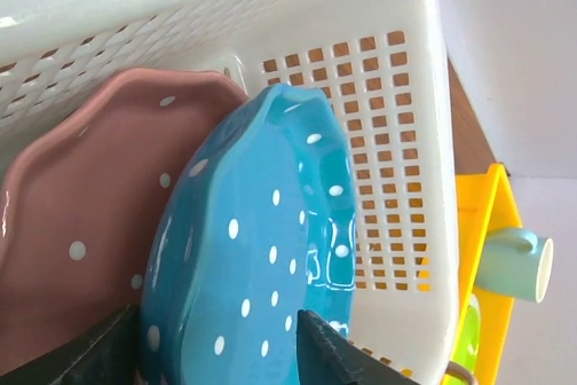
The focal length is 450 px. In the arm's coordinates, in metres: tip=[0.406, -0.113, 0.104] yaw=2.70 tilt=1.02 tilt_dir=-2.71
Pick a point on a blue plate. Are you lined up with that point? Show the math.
Blue plate: pixel (253, 245)
Going straight down, the gripper lands at: (216, 319)
Offset right in the image ~ 0.026 m
Offset up in the image ~ 0.021 m
Image right, in the arm's axes = (cos(yaw), sin(yaw)) = (cos(2.70), sin(2.70)) = (-0.904, 0.427)
Image up, in the arm's axes = (-sin(yaw), cos(yaw)) = (-0.427, -0.904)
Move = offset right * image right + offset up * image up = 0.026 * (-0.904, 0.427) + 0.021 * (-0.427, -0.904) = (-0.032, -0.008) m
New position = tip + move = (0.406, -0.113) + (-0.032, -0.008) = (0.374, -0.121) m
Length of the move = sqrt((-0.032)**2 + (-0.008)**2) = 0.033 m
Lined up (within 0.02 m)? 0.033 >= 0.02, so no
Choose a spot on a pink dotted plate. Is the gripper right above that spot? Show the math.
Pink dotted plate: pixel (86, 191)
Going straight down, the gripper lands at: (216, 319)
Offset right in the image ~ -0.020 m
Offset up in the image ~ 0.042 m
Image right, in the arm's axes = (cos(yaw), sin(yaw)) = (cos(2.70), sin(2.70)) = (-0.904, 0.427)
Image up, in the arm's axes = (-sin(yaw), cos(yaw)) = (-0.427, -0.904)
Move = offset right * image right + offset up * image up = -0.020 * (-0.904, 0.427) + 0.042 * (-0.427, -0.904) = (0.000, -0.047) m
New position = tip + move = (0.406, -0.113) + (0.000, -0.047) = (0.406, -0.160) m
Length of the move = sqrt(0.000**2 + (-0.047)**2) = 0.047 m
Lined up (within 0.02 m)? 0.047 >= 0.02, so no
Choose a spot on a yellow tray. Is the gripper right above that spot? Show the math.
Yellow tray: pixel (488, 207)
Going straight down, the gripper lands at: (216, 319)
Offset right in the image ~ 0.442 m
Offset up in the image ~ 0.023 m
Image right, in the arm's axes = (cos(yaw), sin(yaw)) = (cos(2.70), sin(2.70)) = (-0.904, 0.427)
Image up, in the arm's axes = (-sin(yaw), cos(yaw)) = (-0.427, -0.904)
Move = offset right * image right + offset up * image up = 0.442 * (-0.904, 0.427) + 0.023 * (-0.427, -0.904) = (-0.409, 0.168) m
New position = tip + move = (0.406, -0.113) + (-0.409, 0.168) = (-0.003, 0.055) m
Length of the move = sqrt((-0.409)**2 + 0.168**2) = 0.442 m
Lined up (within 0.02 m)? 0.442 >= 0.02, so no
